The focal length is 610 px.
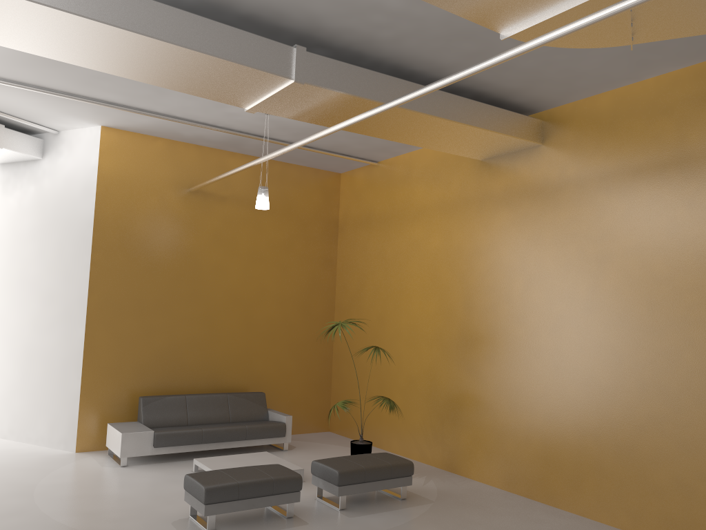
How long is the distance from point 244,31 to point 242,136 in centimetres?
359

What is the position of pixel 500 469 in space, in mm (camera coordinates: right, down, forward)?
(1769, 2456, 7346)

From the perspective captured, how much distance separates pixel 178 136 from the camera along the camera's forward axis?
8.96 m

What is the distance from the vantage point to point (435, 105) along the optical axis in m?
6.27

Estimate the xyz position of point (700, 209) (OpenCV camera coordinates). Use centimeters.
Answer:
(321, -51, 566)

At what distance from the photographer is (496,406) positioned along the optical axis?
747 cm

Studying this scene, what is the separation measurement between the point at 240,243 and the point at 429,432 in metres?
4.09

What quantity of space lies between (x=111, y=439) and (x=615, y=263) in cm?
650

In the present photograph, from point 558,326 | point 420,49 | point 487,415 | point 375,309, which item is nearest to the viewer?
point 420,49

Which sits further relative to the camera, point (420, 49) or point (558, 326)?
point (558, 326)

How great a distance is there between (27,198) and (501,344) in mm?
7163

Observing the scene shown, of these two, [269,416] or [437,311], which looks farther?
[269,416]

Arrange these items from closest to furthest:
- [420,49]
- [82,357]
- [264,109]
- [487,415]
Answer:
[420,49] < [264,109] < [487,415] < [82,357]

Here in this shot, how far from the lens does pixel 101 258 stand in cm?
852

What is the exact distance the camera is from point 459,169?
836 centimetres

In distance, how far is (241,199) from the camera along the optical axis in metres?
9.75

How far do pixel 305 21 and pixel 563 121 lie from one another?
3331mm

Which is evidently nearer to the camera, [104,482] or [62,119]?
[104,482]

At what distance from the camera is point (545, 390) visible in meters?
6.90

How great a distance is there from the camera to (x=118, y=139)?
872 centimetres

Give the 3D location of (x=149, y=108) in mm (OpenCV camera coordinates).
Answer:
(-2572, -1987, 7744)

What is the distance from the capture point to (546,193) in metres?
7.12

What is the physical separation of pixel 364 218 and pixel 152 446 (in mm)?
4751
